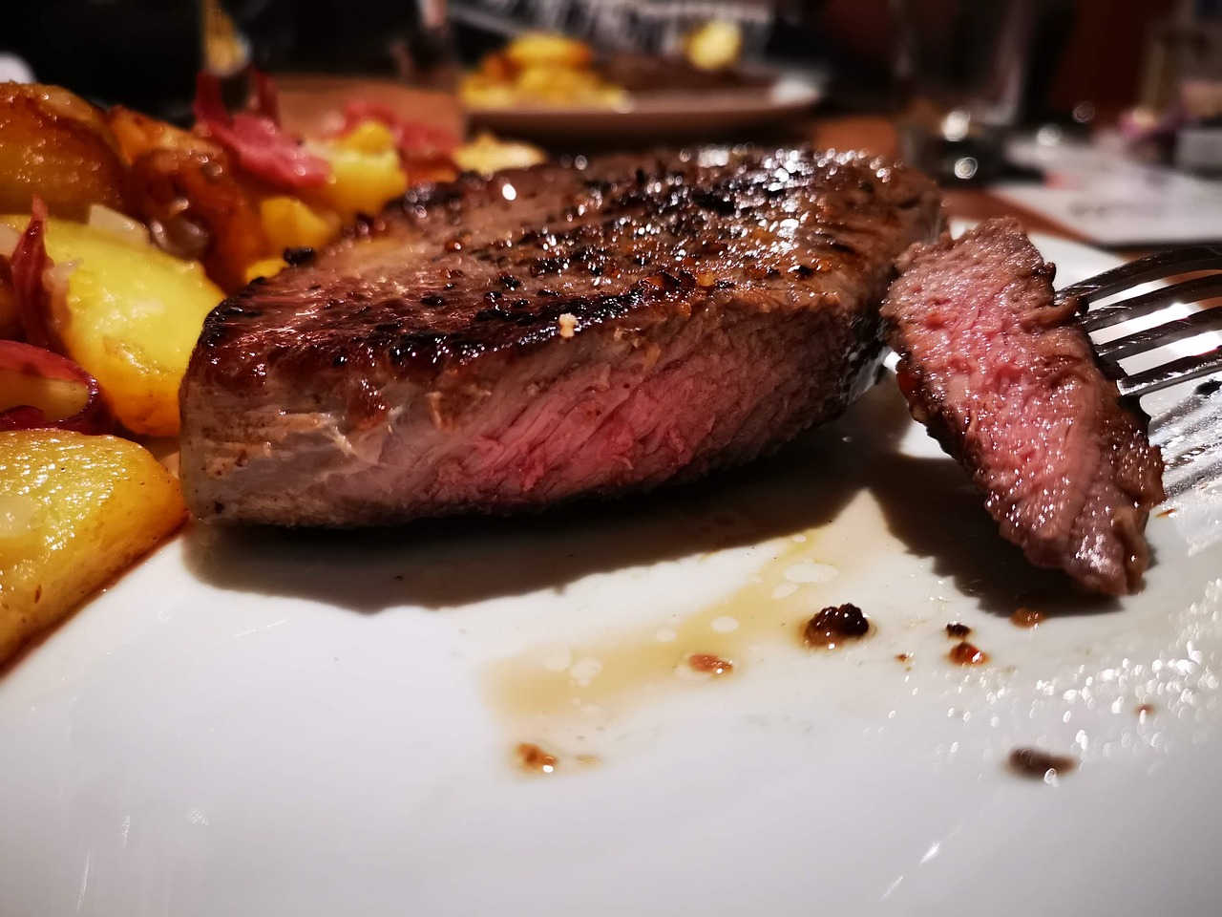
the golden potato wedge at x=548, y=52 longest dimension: 6.3 centimetres
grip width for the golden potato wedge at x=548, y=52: 2.5 centimetres
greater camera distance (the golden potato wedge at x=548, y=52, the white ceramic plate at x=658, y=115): The golden potato wedge
